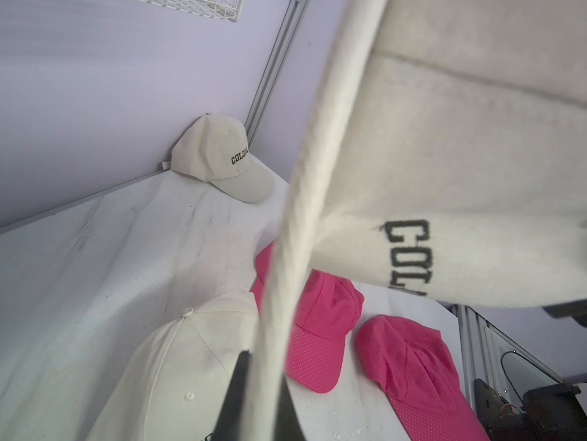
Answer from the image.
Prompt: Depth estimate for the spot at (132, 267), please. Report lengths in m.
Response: 0.354 meters.

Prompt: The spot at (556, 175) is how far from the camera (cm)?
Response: 8.5 centimeters.

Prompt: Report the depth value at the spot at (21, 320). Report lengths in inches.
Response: 9.8 inches.

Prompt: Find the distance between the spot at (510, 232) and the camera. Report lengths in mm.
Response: 95 millimeters.

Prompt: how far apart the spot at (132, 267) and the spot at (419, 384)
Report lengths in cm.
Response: 47.9 centimeters.

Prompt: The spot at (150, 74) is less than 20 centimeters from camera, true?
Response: No.

